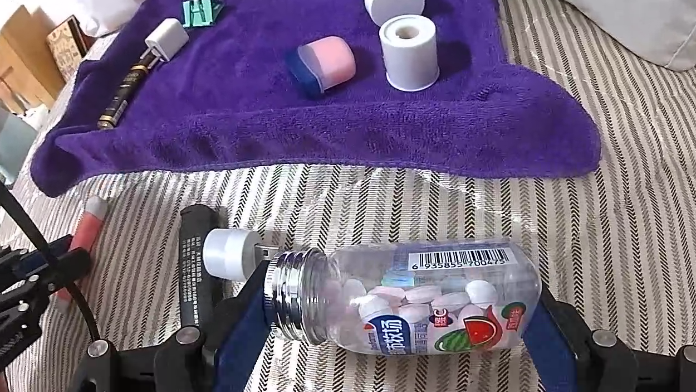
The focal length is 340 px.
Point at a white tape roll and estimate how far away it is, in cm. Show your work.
Position in the image: (406, 37)
Edge pixels: (383, 55), (436, 51)
Apparent size = sqrt((436 - 383)^2 + (55 - 51)^2) = 53 px
Real size ≈ 2.7 cm
Distance from the camera = focal length * real size / apparent size = 340 * 2.7 / 53 = 17.3 cm
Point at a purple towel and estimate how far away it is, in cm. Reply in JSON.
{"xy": [239, 115], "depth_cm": 14.0}
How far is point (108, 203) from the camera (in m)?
0.175
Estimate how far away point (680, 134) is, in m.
0.152
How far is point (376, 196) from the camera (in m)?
0.156
